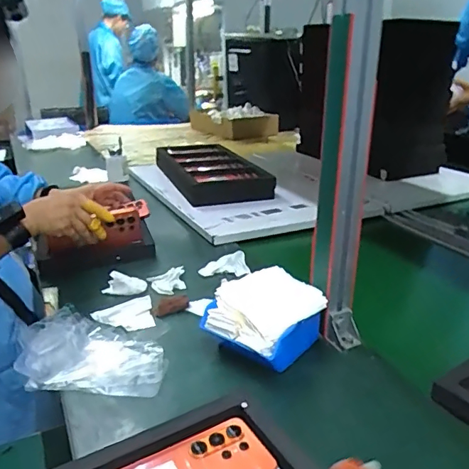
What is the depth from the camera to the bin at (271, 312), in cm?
64.1
